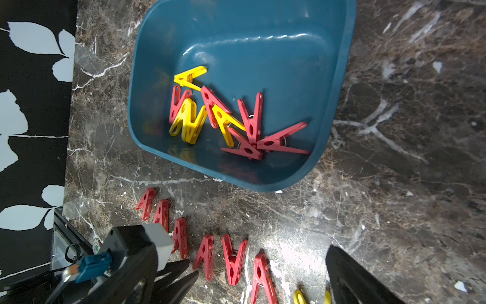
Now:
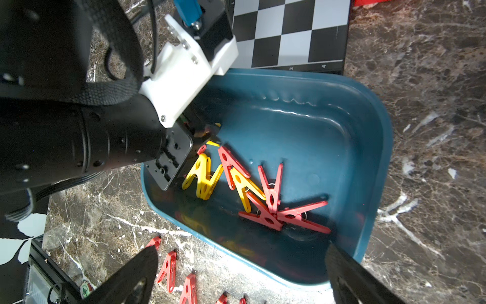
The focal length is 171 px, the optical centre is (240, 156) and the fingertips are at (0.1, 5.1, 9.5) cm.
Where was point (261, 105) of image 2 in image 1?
[241, 36]
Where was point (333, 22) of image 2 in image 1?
out of view
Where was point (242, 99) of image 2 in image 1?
[224, 34]
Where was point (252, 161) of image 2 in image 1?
[234, 98]
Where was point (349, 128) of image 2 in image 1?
[328, 40]
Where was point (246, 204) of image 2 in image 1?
[228, 139]
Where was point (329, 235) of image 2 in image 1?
[306, 155]
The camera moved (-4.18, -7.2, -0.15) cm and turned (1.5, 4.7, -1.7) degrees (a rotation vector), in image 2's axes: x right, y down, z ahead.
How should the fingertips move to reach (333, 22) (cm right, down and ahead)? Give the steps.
Match in image 1: out of view, so can't triangulate
Estimated depth ≈ 16.9 cm
Right of the camera ≈ 9.3 cm
Down from the camera ≈ -12.3 cm
Offset = (right, down, depth) − fingertips = (9.3, -12.3, 16.9) − (0.1, 5.1, 9.5) = (9.2, -17.4, 7.4) cm
Between the fingers? no
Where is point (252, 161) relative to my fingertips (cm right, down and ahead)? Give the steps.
Match in image 1: (234, 98)
Lens distortion: small, but non-square pixels can throw off triangulation
Estimated depth ≈ 22.5 cm
Right of the camera = (x − centre x) × depth ÷ focal length = (252 − 240) × 22.5 ÷ 171 = 1.6 cm
Down from the camera = (y − centre y) × depth ÷ focal length = (161 − 156) × 22.5 ÷ 171 = 0.7 cm
Offset = (right, down, depth) − fingertips = (1.6, 0.7, 22.5) − (0.1, 5.1, 9.5) = (1.5, -4.4, 13.0) cm
Between the fingers? no
